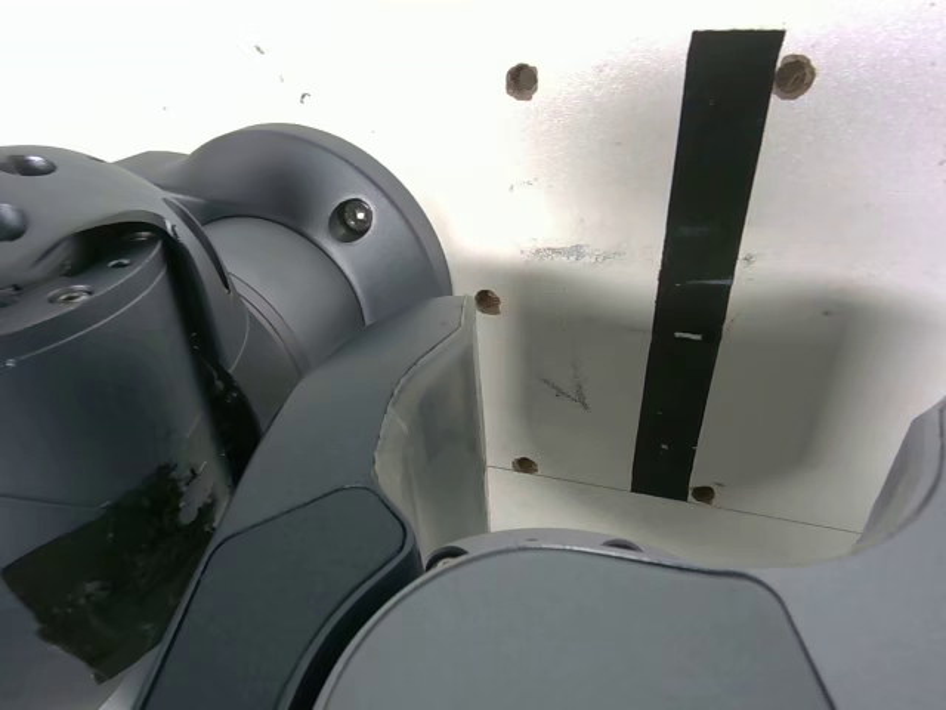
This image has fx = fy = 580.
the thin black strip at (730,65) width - 1.9 centimeters
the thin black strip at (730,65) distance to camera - 13.5 centimeters
